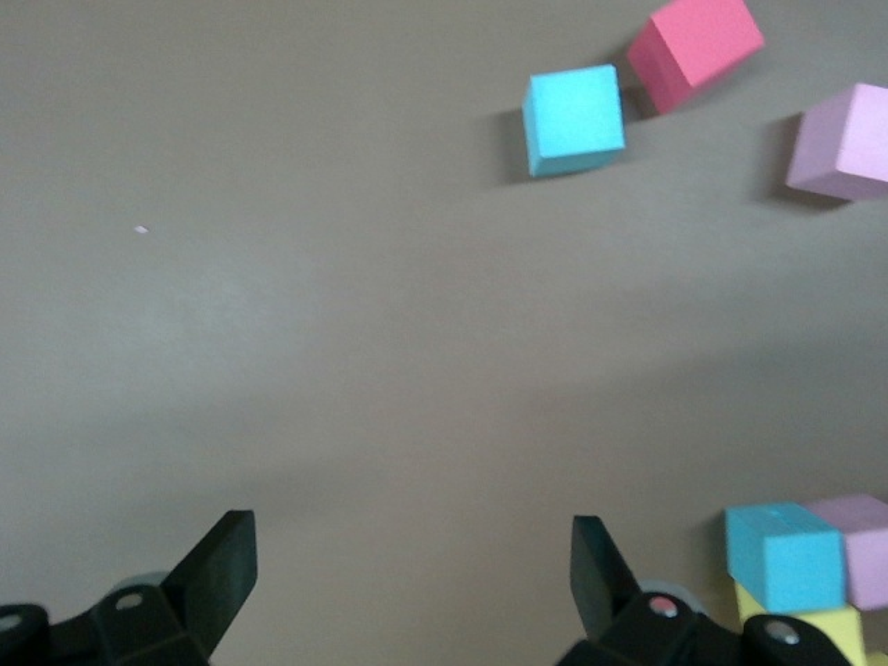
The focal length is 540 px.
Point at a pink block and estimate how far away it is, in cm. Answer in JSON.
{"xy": [840, 160], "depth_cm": 38.6}
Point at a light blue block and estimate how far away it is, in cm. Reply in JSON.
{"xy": [784, 551], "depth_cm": 40.7}
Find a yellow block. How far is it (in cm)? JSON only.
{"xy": [840, 623], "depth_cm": 40.7}
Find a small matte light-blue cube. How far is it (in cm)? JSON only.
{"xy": [572, 107], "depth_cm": 39.0}
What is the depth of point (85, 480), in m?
0.48
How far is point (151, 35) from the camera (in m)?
0.45
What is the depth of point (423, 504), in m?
0.47
